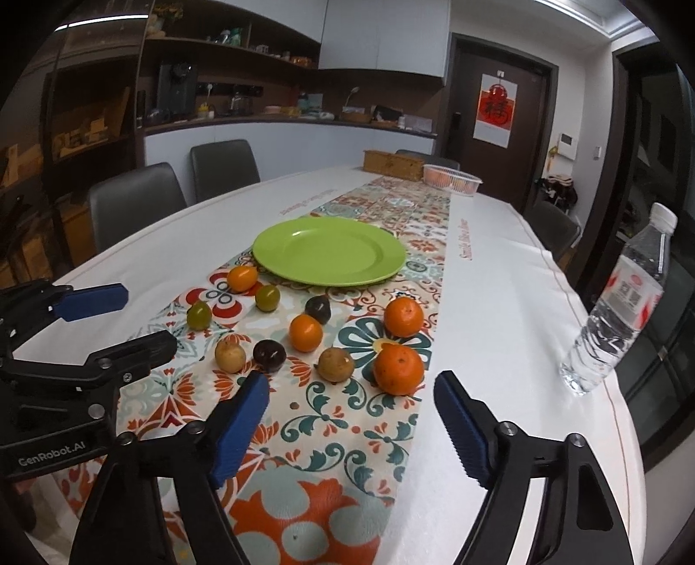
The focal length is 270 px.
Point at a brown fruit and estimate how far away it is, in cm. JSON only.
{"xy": [335, 364], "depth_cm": 20.1}
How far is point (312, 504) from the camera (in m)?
0.130
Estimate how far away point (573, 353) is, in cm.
21.4
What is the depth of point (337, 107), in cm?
194.5
